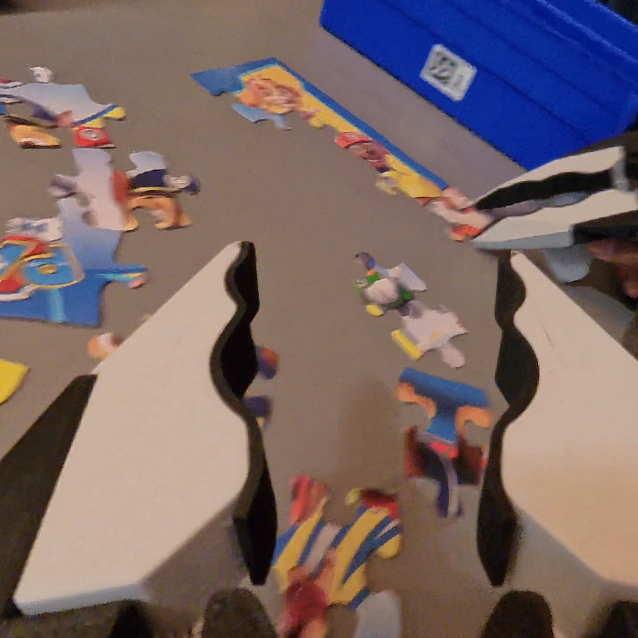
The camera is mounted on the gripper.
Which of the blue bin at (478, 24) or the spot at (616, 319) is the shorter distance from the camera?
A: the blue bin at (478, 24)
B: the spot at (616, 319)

B

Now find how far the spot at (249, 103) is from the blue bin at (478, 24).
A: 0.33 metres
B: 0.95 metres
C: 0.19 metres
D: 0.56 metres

C

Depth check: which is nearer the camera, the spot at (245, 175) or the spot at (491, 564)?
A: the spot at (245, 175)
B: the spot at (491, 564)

B

